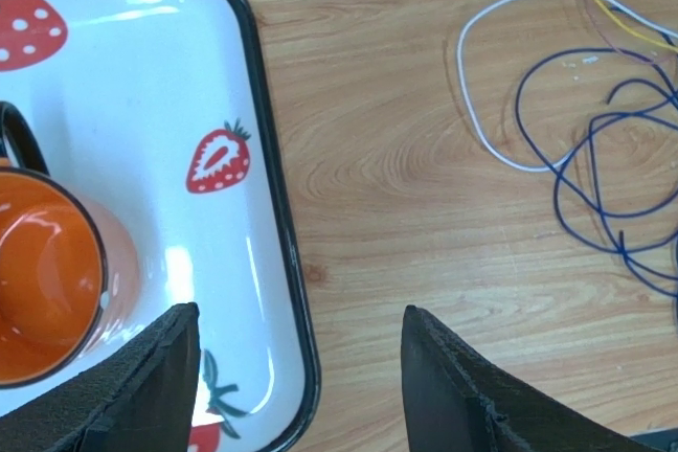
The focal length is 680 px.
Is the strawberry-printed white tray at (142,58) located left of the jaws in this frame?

yes

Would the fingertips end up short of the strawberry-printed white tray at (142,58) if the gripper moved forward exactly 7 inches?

yes

